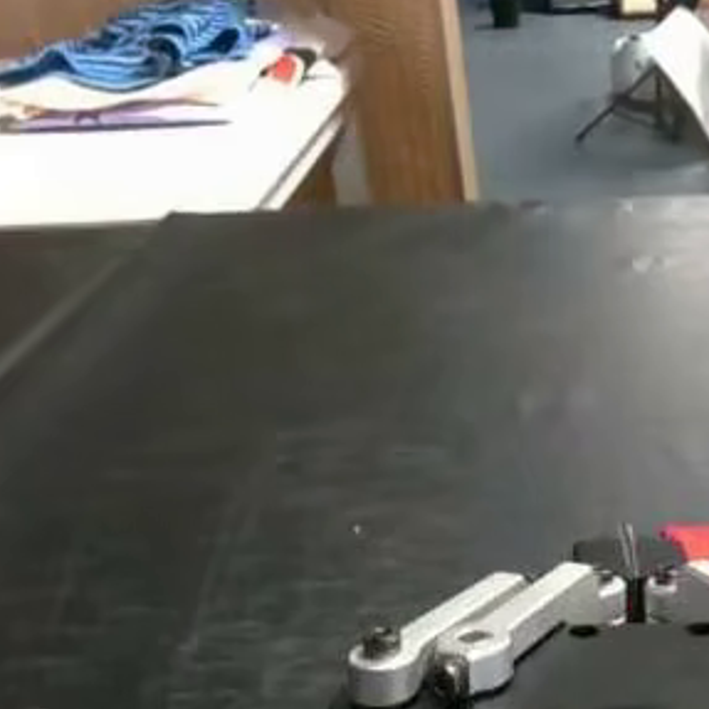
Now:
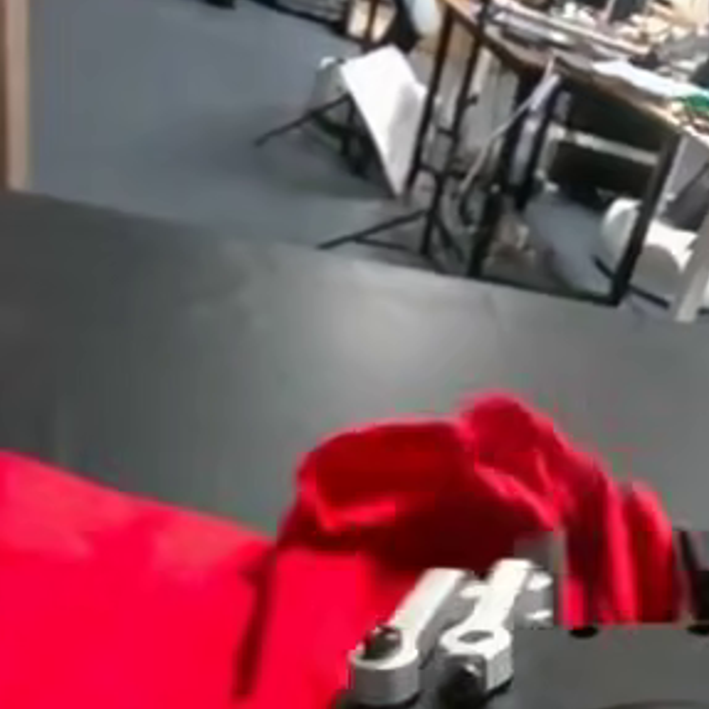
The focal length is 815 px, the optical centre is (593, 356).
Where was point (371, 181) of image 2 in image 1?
[690, 145]
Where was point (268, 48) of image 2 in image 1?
[559, 49]
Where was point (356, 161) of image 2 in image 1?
[672, 130]
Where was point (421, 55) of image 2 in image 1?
[707, 9]
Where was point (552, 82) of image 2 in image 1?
out of view
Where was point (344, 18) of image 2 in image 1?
[616, 0]
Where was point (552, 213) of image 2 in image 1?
out of view
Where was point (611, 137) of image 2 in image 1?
out of view
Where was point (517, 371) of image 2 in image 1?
out of view
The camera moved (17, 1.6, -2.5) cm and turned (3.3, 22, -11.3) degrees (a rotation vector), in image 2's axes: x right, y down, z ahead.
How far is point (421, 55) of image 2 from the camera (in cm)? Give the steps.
In image 1: (707, 9)
Lens distortion: small
Corrected for the turn = (707, 9) rotated by (-3.3, -22, 11.3) degrees = (454, 59)
Shift in x = 454 − 421 = 33 px
Pixels from centre = 454 − 593 = -139 px
Depth = (focal length × move right − pixels from centre × move ahead) ÷ shift = (815 × 17 − (-139) × (-2.5)) ÷ 33 = (13855 − 347.5) ÷ 33 = 13507.5 ÷ 33 = 409.3 cm
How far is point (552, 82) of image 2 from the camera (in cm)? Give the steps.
In image 1: out of view, so can't triangulate
Depth by eye ≈ 212.1 cm
